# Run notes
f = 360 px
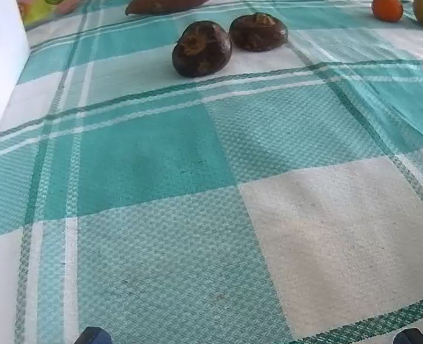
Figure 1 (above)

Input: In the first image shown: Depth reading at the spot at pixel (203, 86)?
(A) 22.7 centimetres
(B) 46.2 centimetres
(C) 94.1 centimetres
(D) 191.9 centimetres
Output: (A)
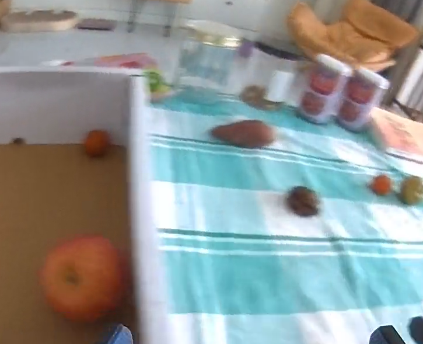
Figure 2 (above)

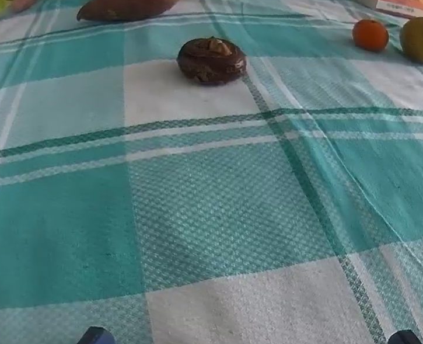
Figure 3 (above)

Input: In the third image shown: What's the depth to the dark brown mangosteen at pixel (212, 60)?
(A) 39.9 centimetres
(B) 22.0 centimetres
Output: (B)
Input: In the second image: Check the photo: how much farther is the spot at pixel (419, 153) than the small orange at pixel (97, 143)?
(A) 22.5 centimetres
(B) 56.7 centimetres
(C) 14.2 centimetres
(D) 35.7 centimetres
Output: (A)
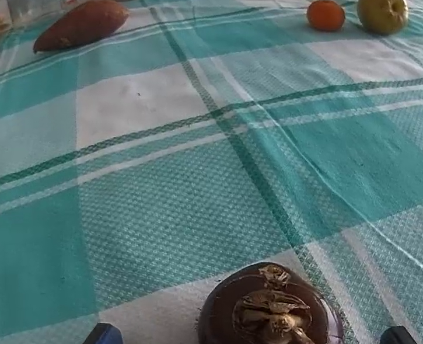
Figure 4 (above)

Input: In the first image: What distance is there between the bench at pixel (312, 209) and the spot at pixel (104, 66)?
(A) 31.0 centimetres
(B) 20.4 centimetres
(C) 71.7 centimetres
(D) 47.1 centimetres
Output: (B)
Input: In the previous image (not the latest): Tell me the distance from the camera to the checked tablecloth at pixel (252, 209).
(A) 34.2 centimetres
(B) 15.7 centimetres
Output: (B)
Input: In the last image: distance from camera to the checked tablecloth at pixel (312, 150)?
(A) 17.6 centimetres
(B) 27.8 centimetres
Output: (A)
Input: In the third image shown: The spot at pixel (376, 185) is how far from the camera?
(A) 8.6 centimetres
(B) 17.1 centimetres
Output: (B)
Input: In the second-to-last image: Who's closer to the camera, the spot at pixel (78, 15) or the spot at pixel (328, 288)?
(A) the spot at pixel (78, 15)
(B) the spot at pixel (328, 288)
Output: (B)
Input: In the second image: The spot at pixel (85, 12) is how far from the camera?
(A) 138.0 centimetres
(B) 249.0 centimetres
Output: (B)
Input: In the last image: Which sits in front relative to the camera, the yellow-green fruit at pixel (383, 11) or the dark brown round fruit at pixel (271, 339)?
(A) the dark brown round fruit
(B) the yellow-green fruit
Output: (A)
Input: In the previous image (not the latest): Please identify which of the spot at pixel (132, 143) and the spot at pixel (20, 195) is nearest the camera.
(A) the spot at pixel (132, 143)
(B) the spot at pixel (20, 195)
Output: (B)
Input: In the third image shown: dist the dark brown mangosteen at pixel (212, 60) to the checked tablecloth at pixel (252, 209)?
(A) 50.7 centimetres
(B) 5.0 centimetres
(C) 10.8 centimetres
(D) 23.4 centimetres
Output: (C)
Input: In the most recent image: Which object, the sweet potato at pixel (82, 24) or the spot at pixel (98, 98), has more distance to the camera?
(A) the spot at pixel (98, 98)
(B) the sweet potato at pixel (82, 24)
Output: (B)
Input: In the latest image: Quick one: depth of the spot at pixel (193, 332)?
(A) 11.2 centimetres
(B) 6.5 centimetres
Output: (A)
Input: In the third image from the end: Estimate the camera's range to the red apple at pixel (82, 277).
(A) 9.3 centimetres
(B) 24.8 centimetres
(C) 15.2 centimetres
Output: (B)
